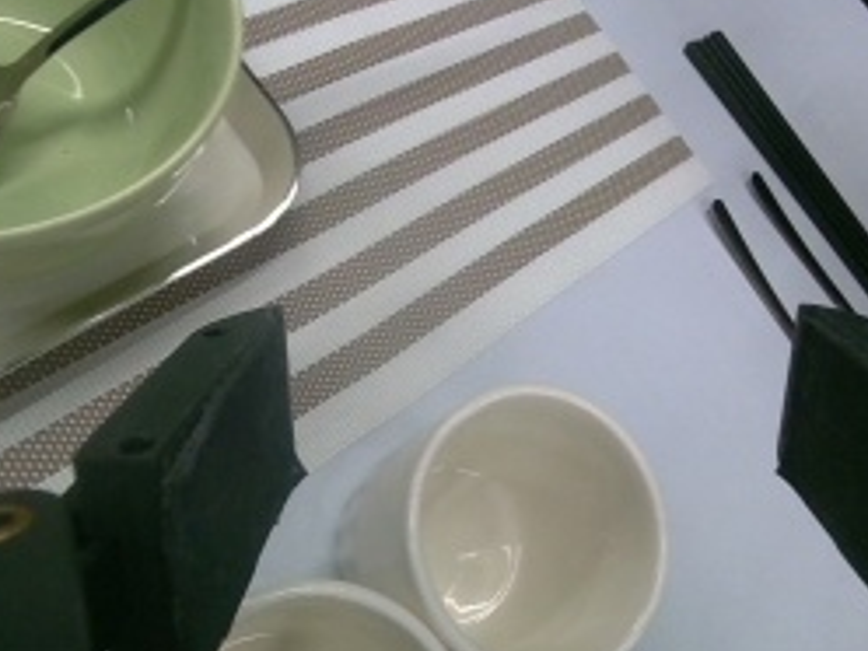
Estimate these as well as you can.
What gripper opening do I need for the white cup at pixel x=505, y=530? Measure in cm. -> 6.2 cm
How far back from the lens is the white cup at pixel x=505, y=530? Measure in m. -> 0.222 m
